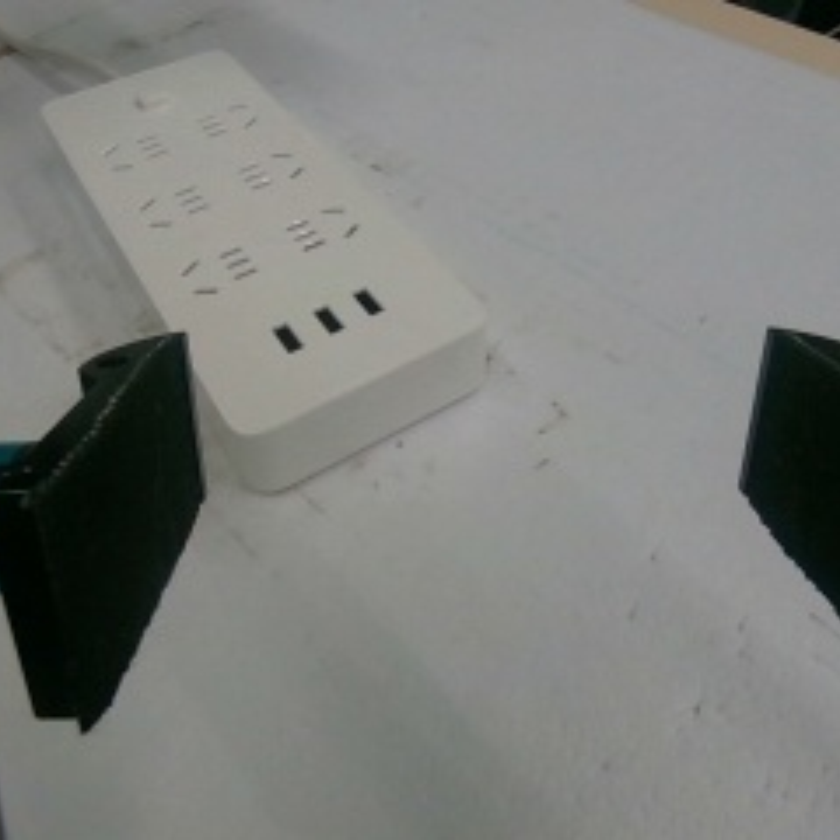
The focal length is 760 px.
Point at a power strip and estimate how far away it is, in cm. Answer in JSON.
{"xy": [327, 320], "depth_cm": 23.3}
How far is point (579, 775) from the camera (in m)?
0.178
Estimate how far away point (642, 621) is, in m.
0.201
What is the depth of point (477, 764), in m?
0.180
